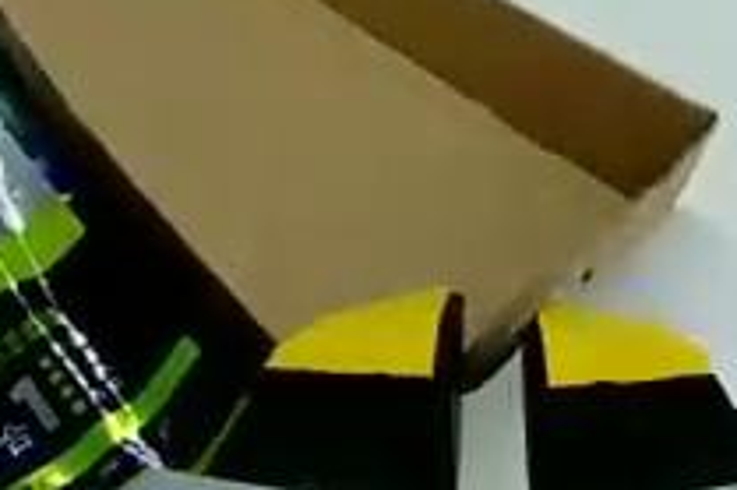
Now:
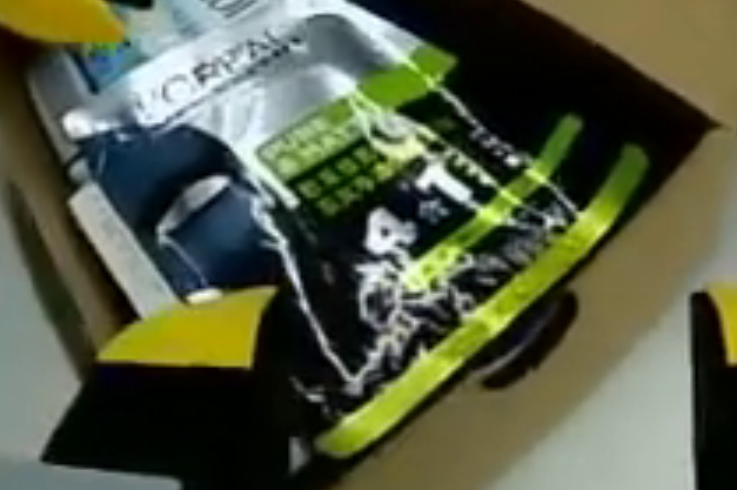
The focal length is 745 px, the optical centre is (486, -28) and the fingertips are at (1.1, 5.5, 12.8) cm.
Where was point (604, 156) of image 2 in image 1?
[220, 404]
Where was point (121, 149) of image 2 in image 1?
out of view
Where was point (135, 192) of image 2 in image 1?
out of view
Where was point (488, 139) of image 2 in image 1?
[90, 352]
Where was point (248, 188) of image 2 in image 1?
out of view
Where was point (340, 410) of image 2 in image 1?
out of view
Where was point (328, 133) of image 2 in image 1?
out of view
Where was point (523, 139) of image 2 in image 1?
[127, 360]
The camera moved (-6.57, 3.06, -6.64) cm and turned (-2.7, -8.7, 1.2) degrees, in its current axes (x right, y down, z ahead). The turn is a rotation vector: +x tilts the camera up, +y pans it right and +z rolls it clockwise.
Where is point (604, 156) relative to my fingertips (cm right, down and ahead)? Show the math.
In image 1: (220, 404)
Lens distortion: too large to triangulate
Depth by eye: about 20.5 cm
Right of the camera = (x - centre x) * depth / focal length = (604 - 486) * 20.5 / 745 = 3.2 cm
Down from the camera = (y - centre y) * depth / focal length = (156 - (-28)) * 20.5 / 745 = 5.1 cm
Offset = (right, down, depth) - fingertips = (3.2, 5.1, 20.5) - (1.1, 5.5, 12.8) = (2.1, -0.4, 7.7) cm
Between the fingers? no
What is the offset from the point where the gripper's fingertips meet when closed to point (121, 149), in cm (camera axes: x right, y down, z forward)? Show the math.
In image 1: out of view, so can't triangulate
Depth by eye: about 21.6 cm
Right of the camera: about -11.8 cm
Down from the camera: about 5.8 cm
Offset = (right, down, depth) - fingertips = (-11.8, 5.8, 21.6) - (1.1, 5.5, 12.8) = (-12.9, 0.3, 8.8) cm
Between the fingers? no
